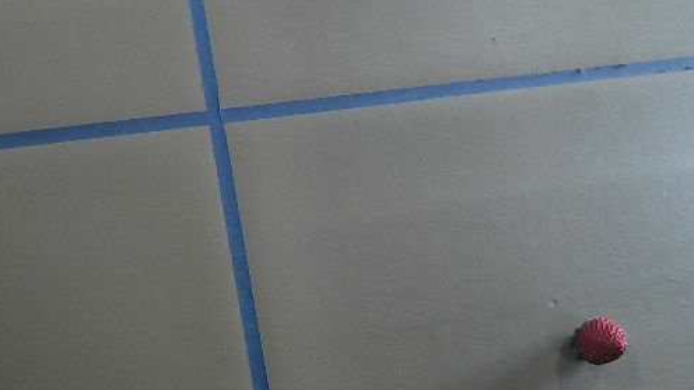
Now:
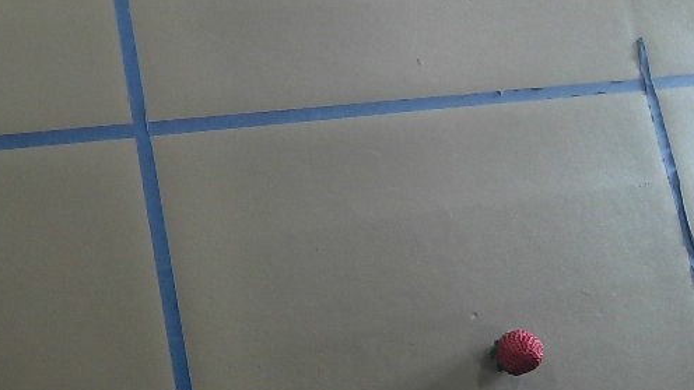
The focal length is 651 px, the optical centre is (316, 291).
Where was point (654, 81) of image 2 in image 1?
out of view
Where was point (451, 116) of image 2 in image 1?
[528, 96]
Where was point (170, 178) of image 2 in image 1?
[243, 165]
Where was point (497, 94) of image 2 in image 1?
[577, 72]
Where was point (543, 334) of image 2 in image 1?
[626, 322]
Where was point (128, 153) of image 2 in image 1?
[202, 141]
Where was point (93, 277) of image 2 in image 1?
[169, 265]
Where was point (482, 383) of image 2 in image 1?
[561, 372]
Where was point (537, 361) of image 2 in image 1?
[621, 350]
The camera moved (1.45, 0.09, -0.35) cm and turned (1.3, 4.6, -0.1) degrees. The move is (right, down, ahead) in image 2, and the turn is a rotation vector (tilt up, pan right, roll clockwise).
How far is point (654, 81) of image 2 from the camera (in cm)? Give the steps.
In image 1: out of view, so can't triangulate
Depth by eye ≈ 52.6 cm
